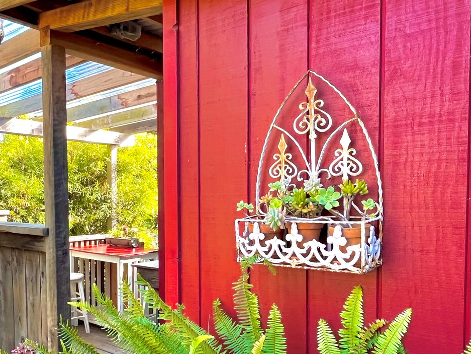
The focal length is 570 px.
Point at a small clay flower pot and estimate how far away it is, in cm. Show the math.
Position in the image: (351, 235)
Edges: (328, 229), (367, 238)
Size in the image = sqrt((367 - 328)^2 + (238 - 229)^2) = 40 px
Actual size ≈ 13.5 cm
Depth = focal length * actual size / size in the image = 570 * 13.5 / 40 = 192.4 cm
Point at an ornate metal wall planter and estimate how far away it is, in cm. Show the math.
Position in the image: (315, 187)
Edges: (313, 268), (318, 74)
Size in the image = sqrt((318 - 313)^2 + (268 - 74)^2) = 194 px
Actual size ≈ 71.0 cm
Depth = focal length * actual size / size in the image = 570 * 71.0 / 194 = 208.6 cm
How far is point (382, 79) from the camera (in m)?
2.07
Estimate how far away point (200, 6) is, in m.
2.40
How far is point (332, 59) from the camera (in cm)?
214.4
